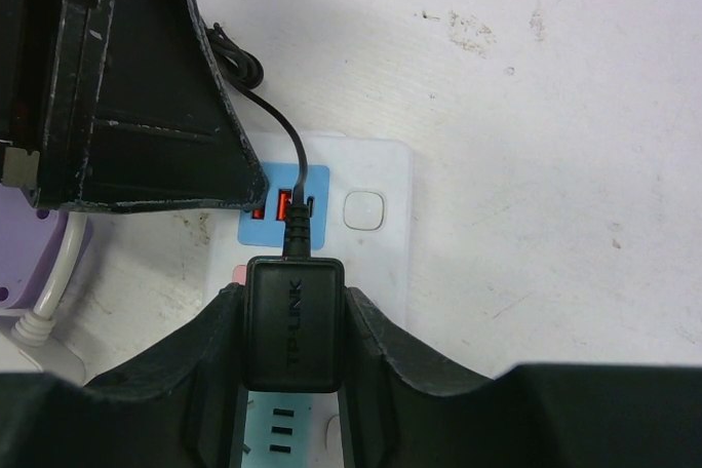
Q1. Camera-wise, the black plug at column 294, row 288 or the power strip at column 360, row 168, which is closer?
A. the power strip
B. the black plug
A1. B. the black plug

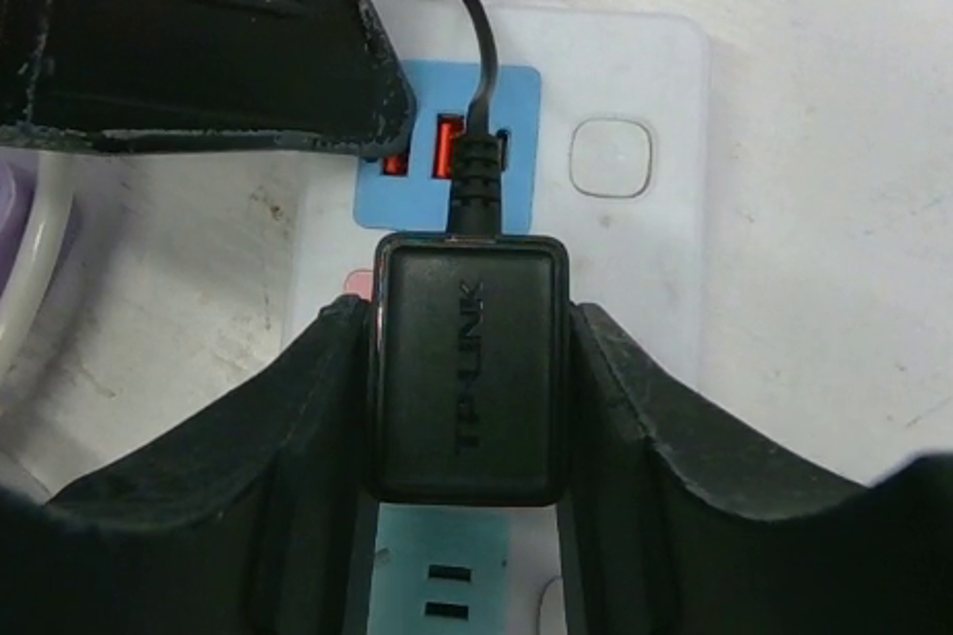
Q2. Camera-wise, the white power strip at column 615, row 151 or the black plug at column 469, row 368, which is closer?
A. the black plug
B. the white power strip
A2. A. the black plug

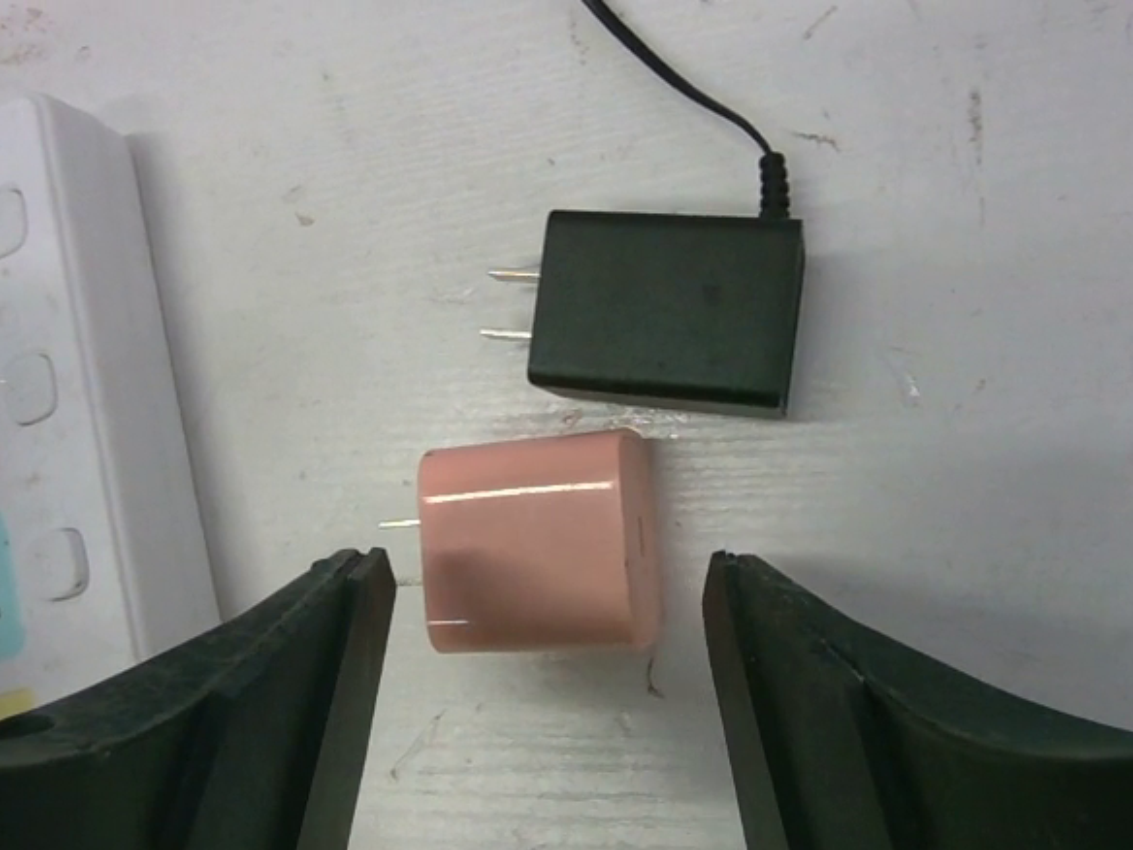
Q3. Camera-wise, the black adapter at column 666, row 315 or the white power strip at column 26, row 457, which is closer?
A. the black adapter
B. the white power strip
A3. A. the black adapter

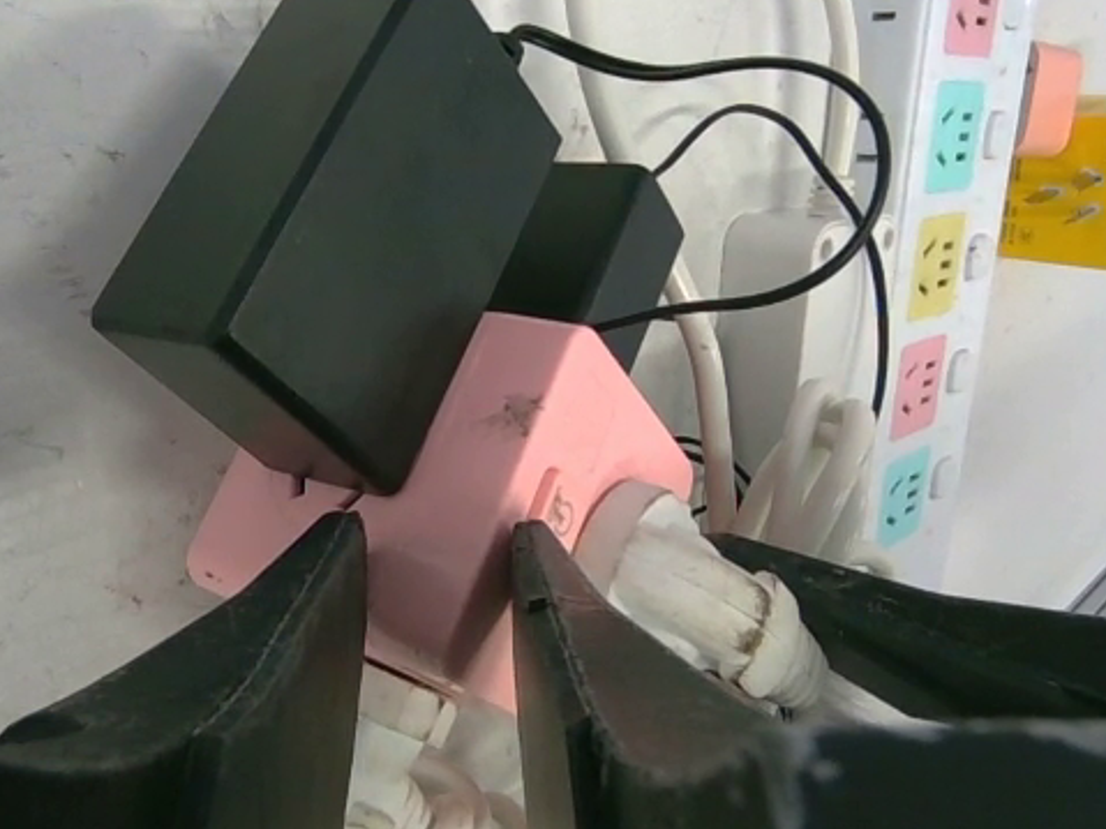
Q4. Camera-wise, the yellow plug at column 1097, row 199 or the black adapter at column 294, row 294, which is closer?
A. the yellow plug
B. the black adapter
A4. B. the black adapter

